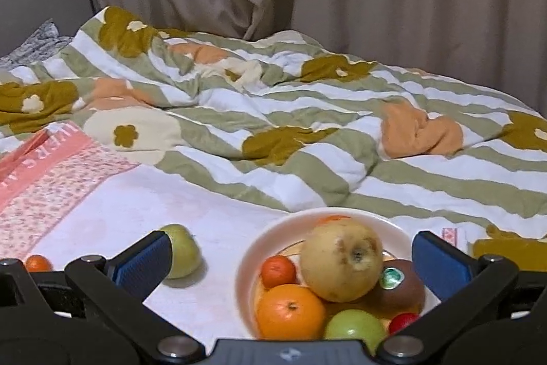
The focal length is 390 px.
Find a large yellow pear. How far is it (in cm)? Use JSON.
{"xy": [342, 261], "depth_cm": 28.5}
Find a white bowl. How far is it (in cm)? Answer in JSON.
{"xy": [245, 281], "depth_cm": 34.7}
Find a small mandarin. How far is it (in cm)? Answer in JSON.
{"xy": [277, 272], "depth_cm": 34.1}
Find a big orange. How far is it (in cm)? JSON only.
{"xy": [290, 312], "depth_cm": 28.8}
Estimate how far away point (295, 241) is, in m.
0.404
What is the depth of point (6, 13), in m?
1.196
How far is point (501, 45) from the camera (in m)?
1.249
